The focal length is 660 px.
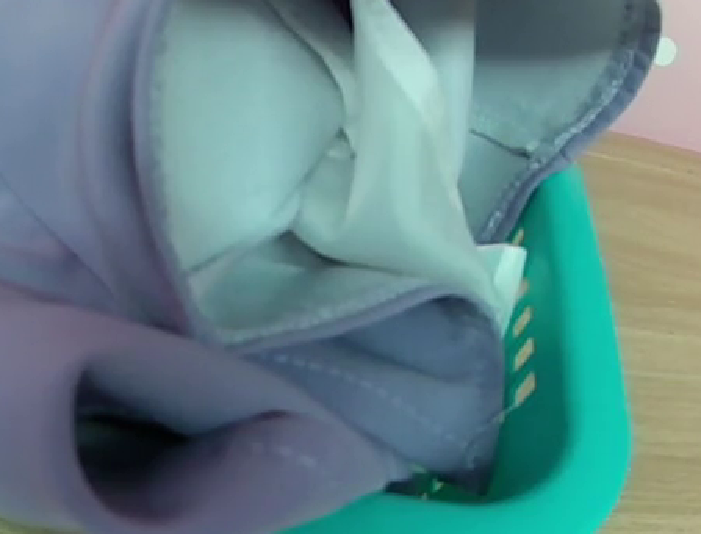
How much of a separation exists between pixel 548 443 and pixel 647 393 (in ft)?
0.55

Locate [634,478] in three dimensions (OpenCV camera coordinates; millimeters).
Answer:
(112, 80, 227)

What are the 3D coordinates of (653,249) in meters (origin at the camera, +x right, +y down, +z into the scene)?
(0.172, -0.011, 0.341)

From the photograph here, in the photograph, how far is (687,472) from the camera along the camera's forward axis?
0.23 m

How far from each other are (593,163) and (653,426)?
0.679 feet

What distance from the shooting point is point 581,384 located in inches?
4.82

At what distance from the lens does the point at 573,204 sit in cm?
16.9

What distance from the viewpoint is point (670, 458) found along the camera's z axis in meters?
0.23

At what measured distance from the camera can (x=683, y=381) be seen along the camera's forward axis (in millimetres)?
269

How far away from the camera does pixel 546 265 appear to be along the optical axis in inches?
6.15

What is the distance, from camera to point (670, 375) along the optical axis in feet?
0.89

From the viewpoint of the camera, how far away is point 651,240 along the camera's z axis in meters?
0.35

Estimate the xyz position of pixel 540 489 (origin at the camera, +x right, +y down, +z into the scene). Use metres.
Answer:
(0.033, 0.037, 0.104)

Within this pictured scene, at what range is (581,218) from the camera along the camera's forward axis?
16.5cm
